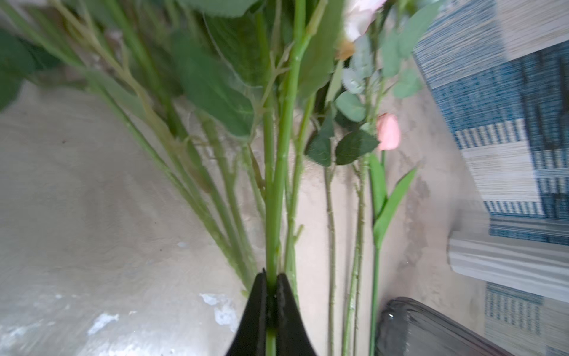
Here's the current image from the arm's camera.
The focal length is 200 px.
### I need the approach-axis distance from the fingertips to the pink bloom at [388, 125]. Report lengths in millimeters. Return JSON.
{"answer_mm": 176}

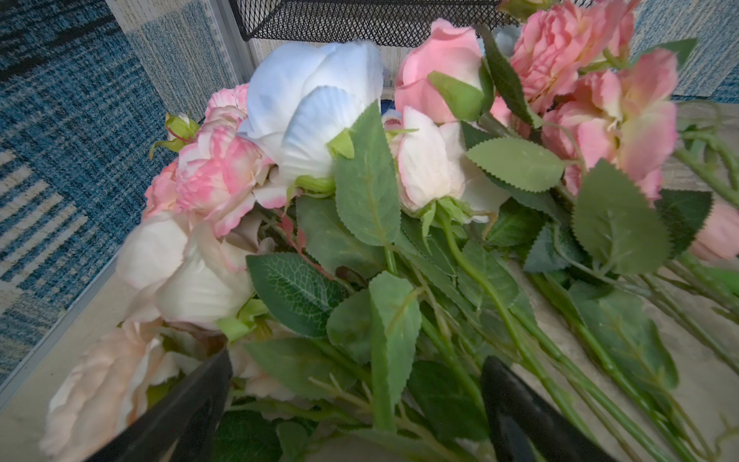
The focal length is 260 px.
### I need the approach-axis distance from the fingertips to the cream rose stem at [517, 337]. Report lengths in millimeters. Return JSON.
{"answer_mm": 21}

